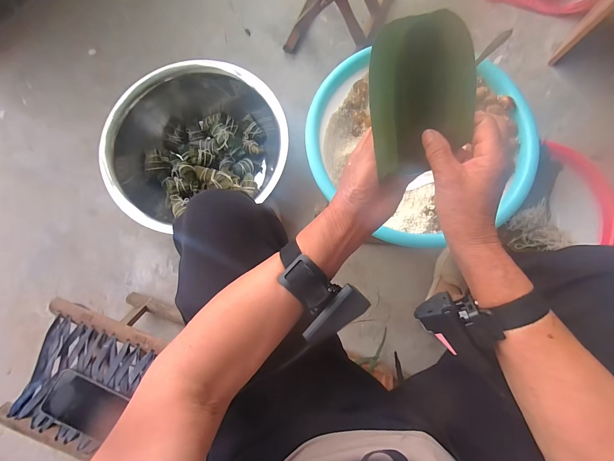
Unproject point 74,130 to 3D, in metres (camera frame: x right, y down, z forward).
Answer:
(-0.707, -0.303, 0.871)

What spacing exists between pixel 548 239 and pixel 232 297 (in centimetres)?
83.9

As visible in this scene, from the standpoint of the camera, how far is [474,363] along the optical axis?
0.888ft

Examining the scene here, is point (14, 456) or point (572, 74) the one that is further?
point (572, 74)

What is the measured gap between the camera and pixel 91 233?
0.826 meters

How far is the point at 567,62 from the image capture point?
0.946 metres

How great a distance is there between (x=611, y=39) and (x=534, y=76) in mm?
188

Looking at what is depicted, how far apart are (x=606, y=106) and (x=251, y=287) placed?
46.14 inches

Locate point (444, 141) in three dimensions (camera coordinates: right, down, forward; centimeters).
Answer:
(13.3, -8.6, 27.7)

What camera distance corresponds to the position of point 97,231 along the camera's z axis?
32.45 inches

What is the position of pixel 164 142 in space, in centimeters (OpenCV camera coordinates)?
(-42.4, -26.1, 85.4)

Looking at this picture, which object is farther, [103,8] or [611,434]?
[103,8]

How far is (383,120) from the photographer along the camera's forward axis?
26.7 cm

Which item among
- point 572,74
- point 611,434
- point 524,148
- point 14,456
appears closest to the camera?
point 611,434

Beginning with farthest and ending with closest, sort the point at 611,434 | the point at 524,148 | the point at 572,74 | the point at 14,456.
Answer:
the point at 572,74 → the point at 14,456 → the point at 524,148 → the point at 611,434

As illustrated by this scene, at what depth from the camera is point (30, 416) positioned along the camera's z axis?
503 millimetres

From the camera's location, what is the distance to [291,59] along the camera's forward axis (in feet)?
3.027

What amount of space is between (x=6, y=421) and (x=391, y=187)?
2.448ft

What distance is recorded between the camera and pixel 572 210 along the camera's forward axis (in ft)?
2.441

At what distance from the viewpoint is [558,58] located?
0.882 meters

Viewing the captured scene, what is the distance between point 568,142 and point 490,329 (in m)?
0.976

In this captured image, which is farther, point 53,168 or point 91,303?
point 53,168
